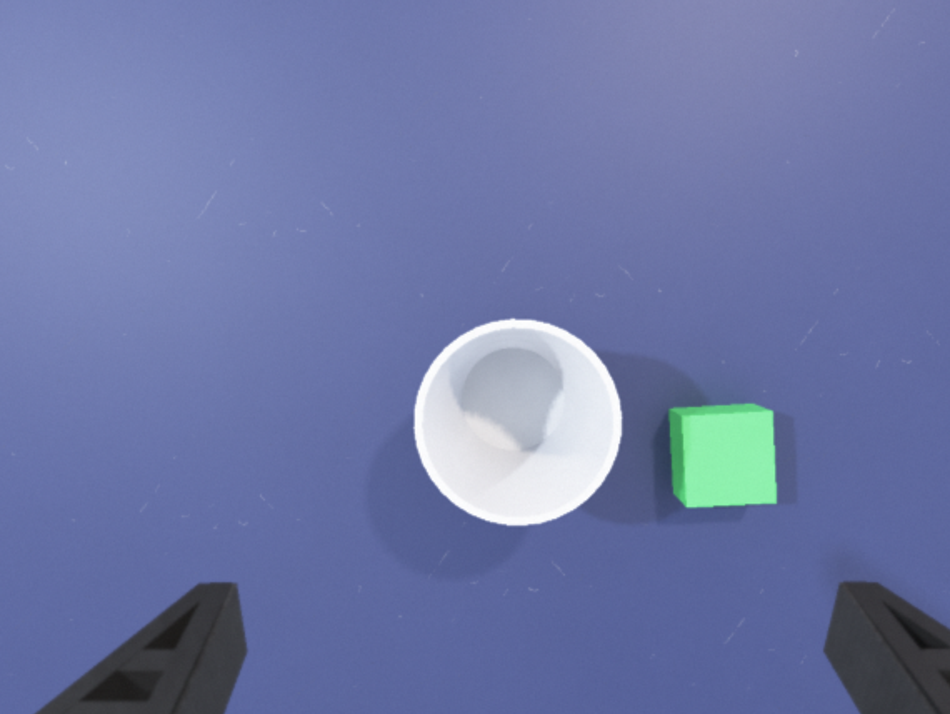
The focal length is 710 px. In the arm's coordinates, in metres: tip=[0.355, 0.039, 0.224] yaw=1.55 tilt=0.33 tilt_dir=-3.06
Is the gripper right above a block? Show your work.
Block: at (722, 454)
Going straight down, the gripper lands at: (509, 401)
Error right in the image ≈ 0.100 m
Error up in the image ≈ -0.023 m
Image right, in the arm's axes = (cos(yaw), sin(yaw)) = (cos(1.55), sin(1.55)) = (0.021, 1.000)
Image up, in the arm's axes = (-sin(yaw), cos(yaw)) = (-1.000, 0.021)
Move = error right × image right + error up × image up = 0.100 × (0.021, 1.000) + (-0.023) × (-1.000, 0.021) = (0.025, 0.100) m
Target = tip + move = (0.355, 0.039) + (0.025, 0.100) = (0.380, 0.139) m
Length of the move = √(0.025² + 0.100²) = 0.103 m
Lined up (within 0.02 m)? 0.103 ≥ 0.02, so no
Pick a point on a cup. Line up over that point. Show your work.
Cup: at (517, 422)
Going straight down, the gripper lands at: (509, 401)
Error right in the image ≈ 0.004 m
Error up in the image ≈ -0.011 m
Image right, in the arm's axes = (cos(yaw), sin(yaw)) = (cos(1.55), sin(1.55)) = (0.021, 1.000)
Image up, in the arm's axes = (-sin(yaw), cos(yaw)) = (-1.000, 0.021)
Move = error right × image right + error up × image up = 0.004 × (0.021, 1.000) + (-0.011) × (-1.000, 0.021) = (0.011, 0.004) m
Target = tip + move = (0.355, 0.039) + (0.011, 0.004) = (0.366, 0.043) m
Length of the move = √(0.011² + 0.004²) = 0.012 m
Already lined up (within 0.02 m)? 0.012 < 0.02, so yes
